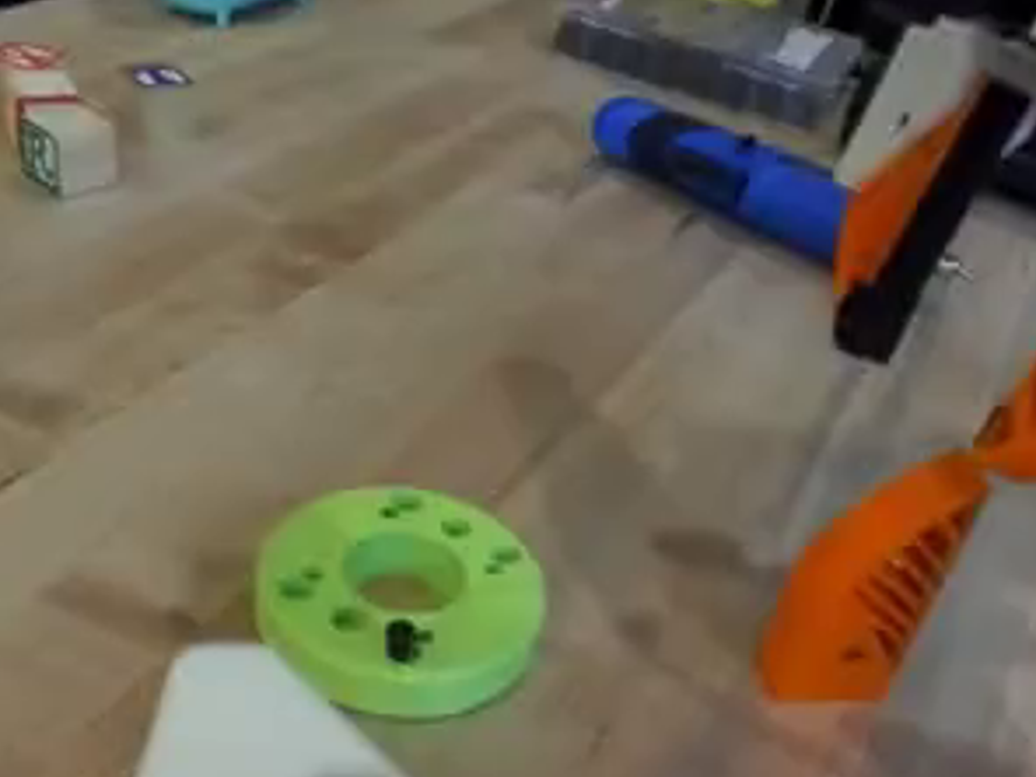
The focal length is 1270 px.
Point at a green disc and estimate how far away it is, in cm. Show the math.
Pixel: (397, 579)
Opposite edges: (257, 603), (544, 603)
Size in pixels = 544 − 257 = 287 px
Physical size ≈ 8.6 cm
Distance = focal length × physical size ÷ size in pixels = 1270 × 8.6 ÷ 287 = 38.1 cm
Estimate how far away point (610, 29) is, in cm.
84.4
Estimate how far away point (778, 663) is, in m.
0.398
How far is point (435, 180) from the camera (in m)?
0.668
